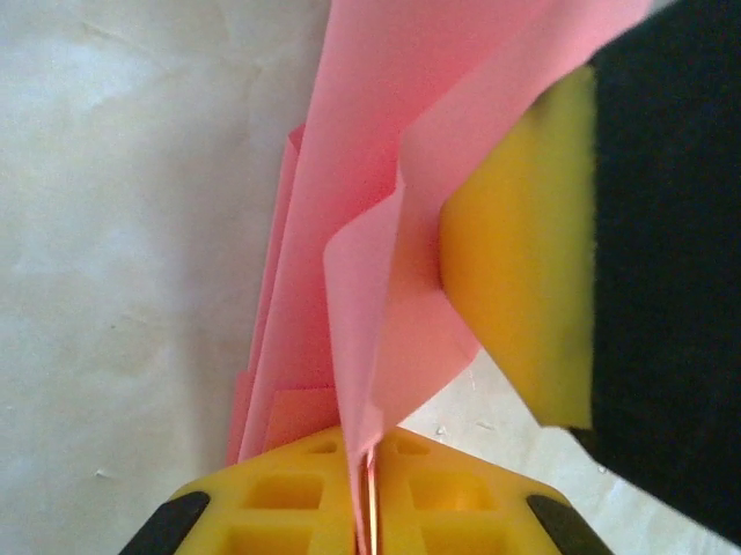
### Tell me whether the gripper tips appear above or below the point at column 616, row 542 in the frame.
Above

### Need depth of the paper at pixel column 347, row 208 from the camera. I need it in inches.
About 3.5 inches

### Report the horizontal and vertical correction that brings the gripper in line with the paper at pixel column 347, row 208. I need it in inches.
Left: 0.2 inches, then up: 1.8 inches

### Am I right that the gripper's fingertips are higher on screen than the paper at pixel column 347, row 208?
No

